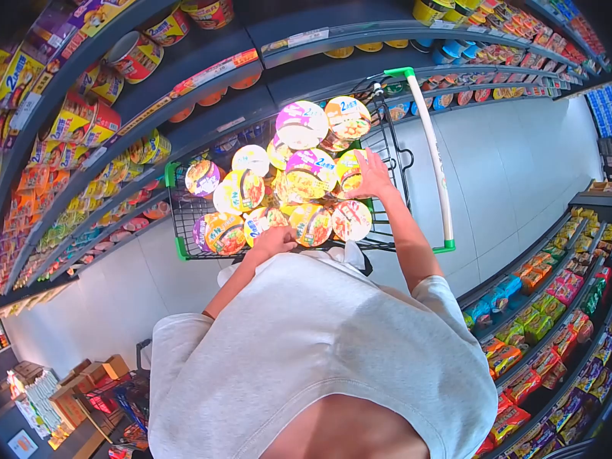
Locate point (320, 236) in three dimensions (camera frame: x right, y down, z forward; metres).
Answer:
(0.044, 0.021, 0.727)

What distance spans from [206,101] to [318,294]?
0.75 m

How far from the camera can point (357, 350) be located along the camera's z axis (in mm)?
229

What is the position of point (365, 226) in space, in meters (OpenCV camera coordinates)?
(0.195, -0.011, 0.756)

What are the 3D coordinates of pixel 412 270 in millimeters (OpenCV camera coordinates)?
(203, 76, 409)

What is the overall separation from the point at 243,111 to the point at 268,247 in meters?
0.51

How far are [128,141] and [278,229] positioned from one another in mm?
514

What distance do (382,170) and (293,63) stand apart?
1.775ft

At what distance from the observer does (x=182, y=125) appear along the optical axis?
751mm

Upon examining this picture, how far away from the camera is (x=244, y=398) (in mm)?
179

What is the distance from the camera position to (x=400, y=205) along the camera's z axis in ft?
1.58

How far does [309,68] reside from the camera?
70.9 centimetres

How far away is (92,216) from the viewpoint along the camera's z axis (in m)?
0.78

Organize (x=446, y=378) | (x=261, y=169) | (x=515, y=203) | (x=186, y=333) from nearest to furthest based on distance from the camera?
1. (x=446, y=378)
2. (x=186, y=333)
3. (x=261, y=169)
4. (x=515, y=203)

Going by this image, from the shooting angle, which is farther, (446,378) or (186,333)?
(186,333)

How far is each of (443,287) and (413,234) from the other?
0.12 metres

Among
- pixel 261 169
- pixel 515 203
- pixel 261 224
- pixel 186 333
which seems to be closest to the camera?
pixel 186 333

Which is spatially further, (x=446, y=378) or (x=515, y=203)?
(x=515, y=203)

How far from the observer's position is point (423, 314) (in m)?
0.28

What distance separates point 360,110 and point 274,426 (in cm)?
73.0

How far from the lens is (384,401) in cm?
15.6

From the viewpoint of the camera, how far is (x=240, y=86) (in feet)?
2.36
